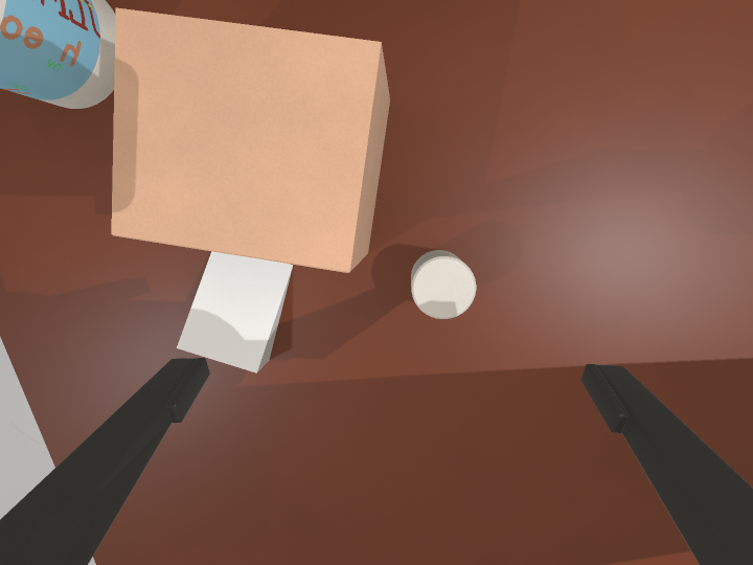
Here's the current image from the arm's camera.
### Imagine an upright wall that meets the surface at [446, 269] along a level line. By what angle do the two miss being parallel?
about 90 degrees

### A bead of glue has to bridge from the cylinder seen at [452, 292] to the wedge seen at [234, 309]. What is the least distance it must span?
about 5.7 centimetres

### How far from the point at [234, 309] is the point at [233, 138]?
about 8.9 centimetres

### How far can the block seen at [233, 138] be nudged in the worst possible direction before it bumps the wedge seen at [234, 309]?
about 0.5 centimetres

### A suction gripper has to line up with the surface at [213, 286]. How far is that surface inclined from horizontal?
about 18 degrees

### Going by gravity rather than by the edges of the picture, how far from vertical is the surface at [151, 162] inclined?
about 90 degrees

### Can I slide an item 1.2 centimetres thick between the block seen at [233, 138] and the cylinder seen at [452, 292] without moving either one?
yes

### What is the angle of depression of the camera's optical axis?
about 79 degrees

